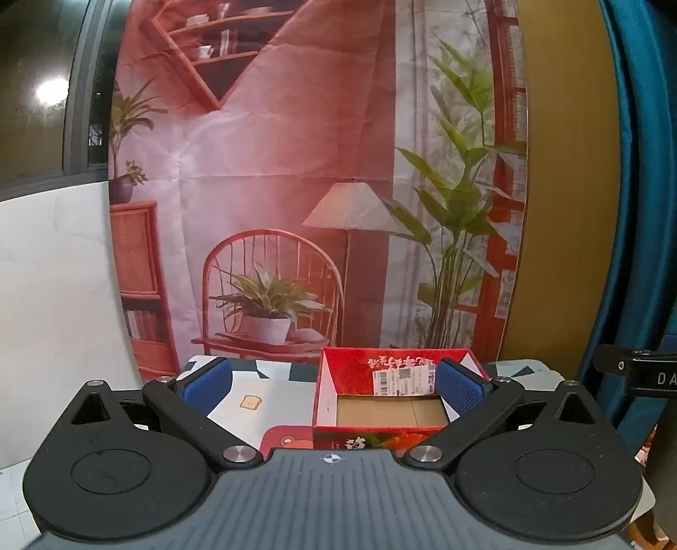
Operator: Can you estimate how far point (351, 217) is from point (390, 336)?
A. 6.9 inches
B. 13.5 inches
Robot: B.
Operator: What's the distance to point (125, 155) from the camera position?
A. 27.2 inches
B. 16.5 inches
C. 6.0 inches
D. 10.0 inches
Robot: A.
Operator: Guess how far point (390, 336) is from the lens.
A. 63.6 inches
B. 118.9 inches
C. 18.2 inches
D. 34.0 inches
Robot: D.
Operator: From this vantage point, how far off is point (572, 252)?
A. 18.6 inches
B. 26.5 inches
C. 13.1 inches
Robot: B.
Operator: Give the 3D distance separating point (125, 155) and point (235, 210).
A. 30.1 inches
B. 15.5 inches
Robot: B.
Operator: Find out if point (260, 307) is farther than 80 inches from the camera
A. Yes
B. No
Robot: B.
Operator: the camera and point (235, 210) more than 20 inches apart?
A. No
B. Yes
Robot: B.
